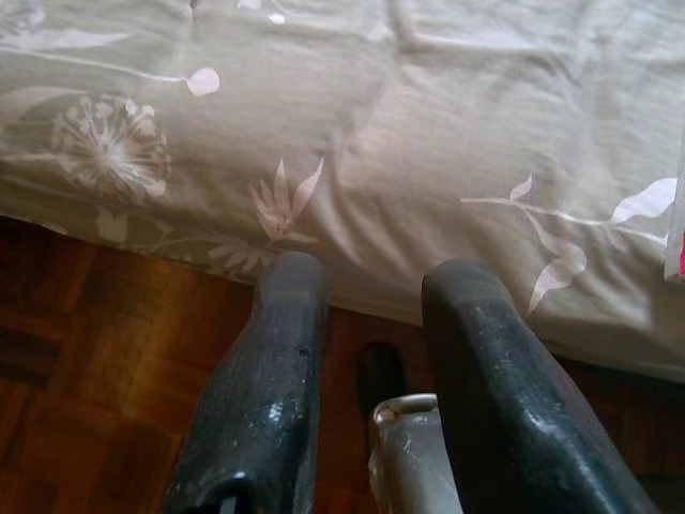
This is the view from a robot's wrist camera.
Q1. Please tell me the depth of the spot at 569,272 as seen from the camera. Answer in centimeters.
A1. 28.4 centimeters.

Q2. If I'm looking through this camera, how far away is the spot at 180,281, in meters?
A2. 0.735 meters.

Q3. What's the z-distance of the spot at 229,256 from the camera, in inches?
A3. 14.8 inches.

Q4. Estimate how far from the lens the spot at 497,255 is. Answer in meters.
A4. 0.287 meters.

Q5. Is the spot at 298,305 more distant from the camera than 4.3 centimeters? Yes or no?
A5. Yes.

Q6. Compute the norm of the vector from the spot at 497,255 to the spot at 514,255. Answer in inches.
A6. 0.4 inches.

